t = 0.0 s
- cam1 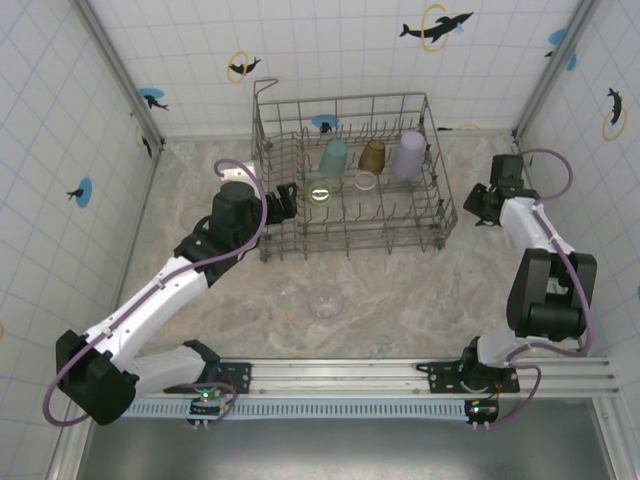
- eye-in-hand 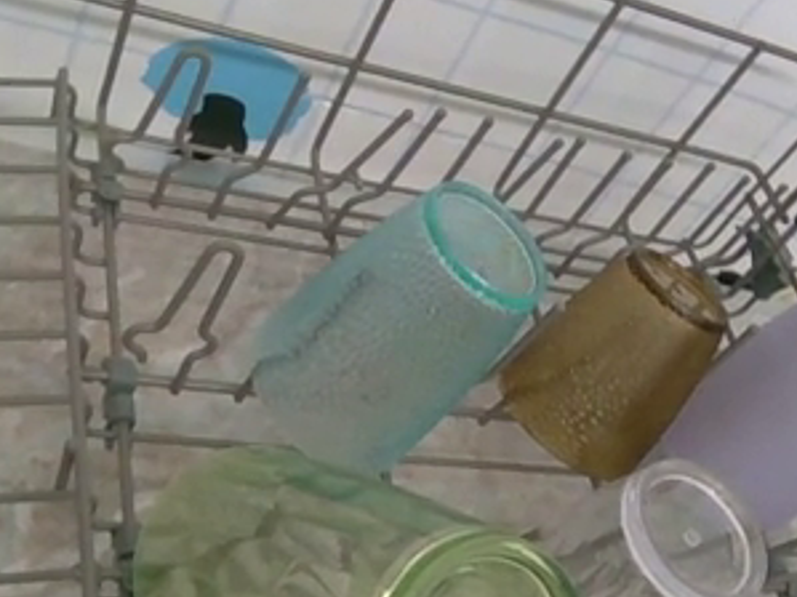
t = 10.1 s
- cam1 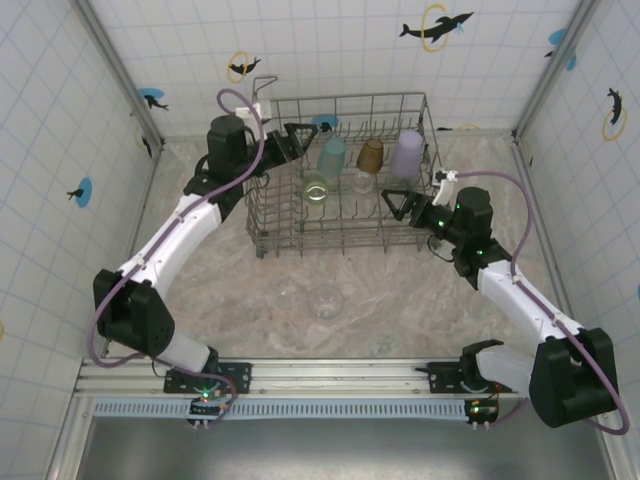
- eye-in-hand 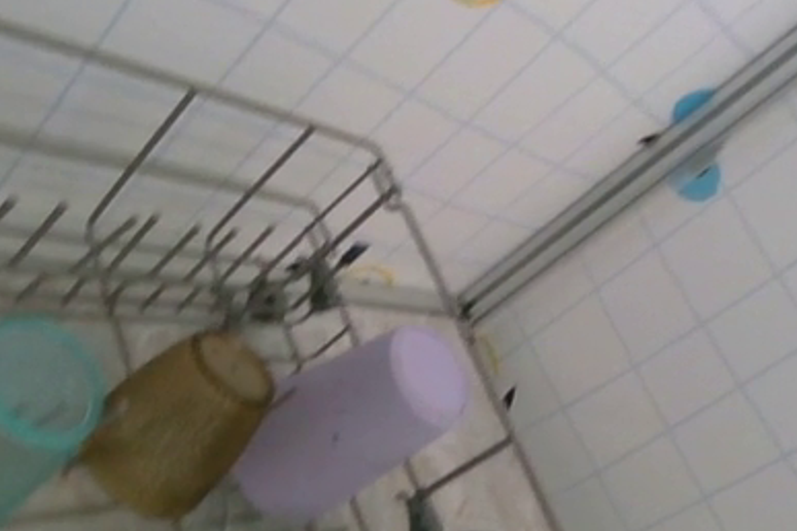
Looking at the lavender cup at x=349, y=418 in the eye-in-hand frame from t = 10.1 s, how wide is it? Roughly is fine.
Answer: About 72 mm across.
